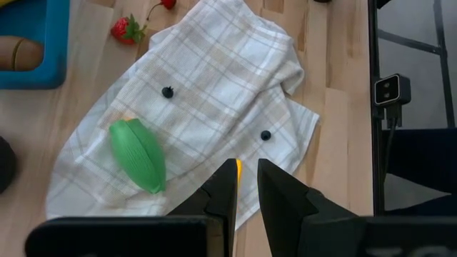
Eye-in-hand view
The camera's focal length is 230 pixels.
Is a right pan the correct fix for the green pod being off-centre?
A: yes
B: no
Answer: B
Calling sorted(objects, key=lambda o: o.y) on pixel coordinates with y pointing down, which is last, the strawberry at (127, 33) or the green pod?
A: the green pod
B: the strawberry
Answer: A
